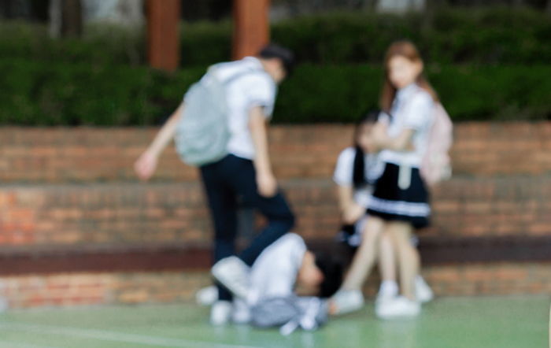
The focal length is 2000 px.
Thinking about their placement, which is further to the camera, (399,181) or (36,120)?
(36,120)

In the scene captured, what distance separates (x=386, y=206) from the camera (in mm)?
13018

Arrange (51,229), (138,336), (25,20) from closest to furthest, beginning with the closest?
1. (138,336)
2. (51,229)
3. (25,20)

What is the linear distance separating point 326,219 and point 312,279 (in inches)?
76.5

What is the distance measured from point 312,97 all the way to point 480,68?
5.17 feet

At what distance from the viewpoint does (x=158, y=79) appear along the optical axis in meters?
16.5

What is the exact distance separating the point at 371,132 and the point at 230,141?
3.50ft

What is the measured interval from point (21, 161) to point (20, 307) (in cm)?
174

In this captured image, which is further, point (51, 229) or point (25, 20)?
point (25, 20)

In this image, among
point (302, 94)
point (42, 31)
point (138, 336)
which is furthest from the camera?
point (42, 31)

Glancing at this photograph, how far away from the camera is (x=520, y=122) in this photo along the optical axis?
16.6 metres

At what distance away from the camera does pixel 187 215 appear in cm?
1433

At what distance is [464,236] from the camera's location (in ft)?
48.7

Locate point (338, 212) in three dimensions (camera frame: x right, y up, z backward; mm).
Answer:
(463, -279, -14633)

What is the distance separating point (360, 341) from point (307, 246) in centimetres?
266

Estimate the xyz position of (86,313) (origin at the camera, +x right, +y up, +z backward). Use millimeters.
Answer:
(-1269, -936, -13414)

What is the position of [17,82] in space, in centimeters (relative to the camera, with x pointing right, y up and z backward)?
(-203, 72, -1577)

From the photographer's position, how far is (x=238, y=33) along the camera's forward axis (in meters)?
16.6

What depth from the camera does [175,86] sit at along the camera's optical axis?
649 inches

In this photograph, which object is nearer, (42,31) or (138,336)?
(138,336)

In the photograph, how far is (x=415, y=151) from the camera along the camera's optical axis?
1288cm

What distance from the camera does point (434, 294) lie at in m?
14.7

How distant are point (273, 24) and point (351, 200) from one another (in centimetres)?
639
